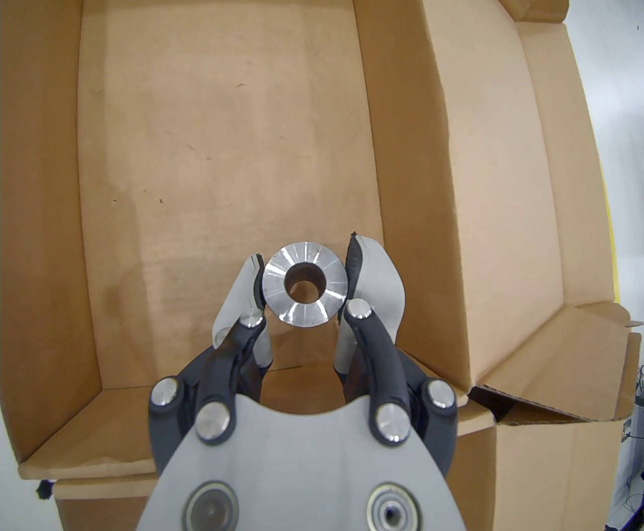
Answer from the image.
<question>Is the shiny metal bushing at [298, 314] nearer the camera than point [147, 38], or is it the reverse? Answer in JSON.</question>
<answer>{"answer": "shiny metal bushing at [298, 314]"}</answer>
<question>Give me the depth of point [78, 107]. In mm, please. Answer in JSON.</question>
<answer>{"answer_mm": 148}</answer>
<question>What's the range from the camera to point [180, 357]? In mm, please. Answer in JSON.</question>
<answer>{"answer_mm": 157}</answer>
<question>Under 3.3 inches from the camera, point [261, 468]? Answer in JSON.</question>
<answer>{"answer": true}</answer>
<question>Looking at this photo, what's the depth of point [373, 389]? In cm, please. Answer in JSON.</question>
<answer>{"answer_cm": 6.5}</answer>
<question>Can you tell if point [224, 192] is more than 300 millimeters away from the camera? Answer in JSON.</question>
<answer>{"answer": false}</answer>
